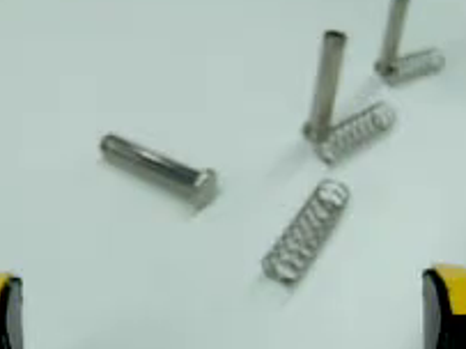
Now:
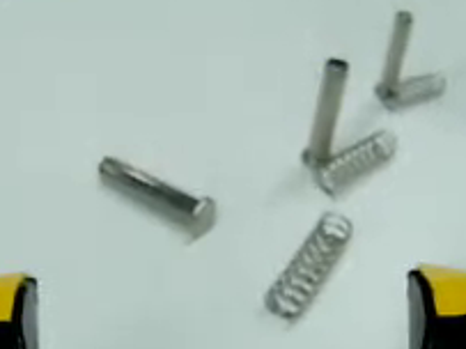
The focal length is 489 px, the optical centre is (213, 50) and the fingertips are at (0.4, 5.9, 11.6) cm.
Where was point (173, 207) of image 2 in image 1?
[174, 181]
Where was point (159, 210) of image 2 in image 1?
[161, 184]
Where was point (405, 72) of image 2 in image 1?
[403, 48]
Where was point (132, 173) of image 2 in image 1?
[134, 149]
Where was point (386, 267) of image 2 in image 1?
[387, 235]
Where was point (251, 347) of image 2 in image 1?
[250, 317]
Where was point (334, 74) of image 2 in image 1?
[332, 46]
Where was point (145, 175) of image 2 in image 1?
[148, 150]
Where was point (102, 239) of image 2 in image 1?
[102, 216]
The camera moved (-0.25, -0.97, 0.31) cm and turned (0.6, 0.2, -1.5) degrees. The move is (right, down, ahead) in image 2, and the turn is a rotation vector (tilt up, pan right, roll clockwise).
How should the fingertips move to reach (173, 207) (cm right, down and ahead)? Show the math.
Same point in image 1: (174, 181)
Lens distortion: too large to triangulate
Depth by eye ≈ 19.9 cm
Right of the camera ≈ -1.7 cm
Down from the camera ≈ 6.6 cm
From the fingertips = (right, down, depth) − fingertips = (-1.7, 6.6, 19.9) − (0.4, 5.9, 11.6) = (-2.1, 0.7, 8.3) cm
Between the fingers? no
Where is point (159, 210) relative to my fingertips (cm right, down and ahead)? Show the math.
Same point in image 1: (161, 184)
Lens distortion: too large to triangulate
Depth by eye ≈ 20.9 cm
Right of the camera ≈ -2.4 cm
Down from the camera ≈ 7.1 cm
From the fingertips = (right, down, depth) − fingertips = (-2.4, 7.1, 20.9) − (0.4, 5.9, 11.6) = (-2.8, 1.2, 9.3) cm
Between the fingers? no
